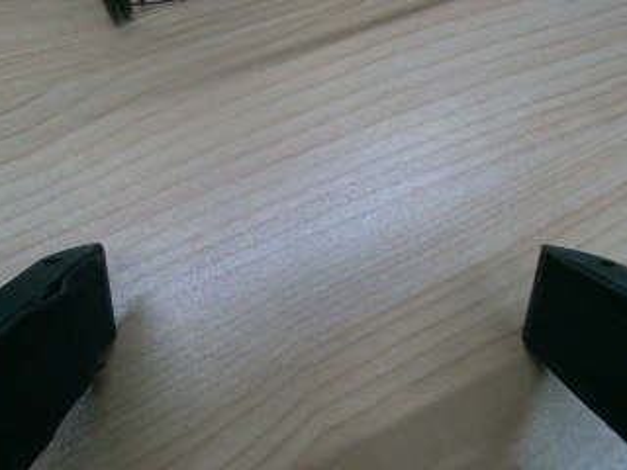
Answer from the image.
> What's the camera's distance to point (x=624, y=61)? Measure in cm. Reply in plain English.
From the viewpoint of this photo, point (x=624, y=61) is 14.6 centimetres away.
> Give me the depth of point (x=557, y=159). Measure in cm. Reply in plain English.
In camera coordinates, point (x=557, y=159) has a depth of 12.6 centimetres.
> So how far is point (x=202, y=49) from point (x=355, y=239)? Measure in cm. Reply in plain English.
A string stretched from point (x=202, y=49) to point (x=355, y=239) would measure 8.2 centimetres.
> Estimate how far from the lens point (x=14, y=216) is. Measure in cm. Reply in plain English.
Measured from the camera, point (x=14, y=216) is 10.4 centimetres away.
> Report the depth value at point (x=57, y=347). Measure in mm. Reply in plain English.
The camera sees point (x=57, y=347) at a depth of 65 millimetres.
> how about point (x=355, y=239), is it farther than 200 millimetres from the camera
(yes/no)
no
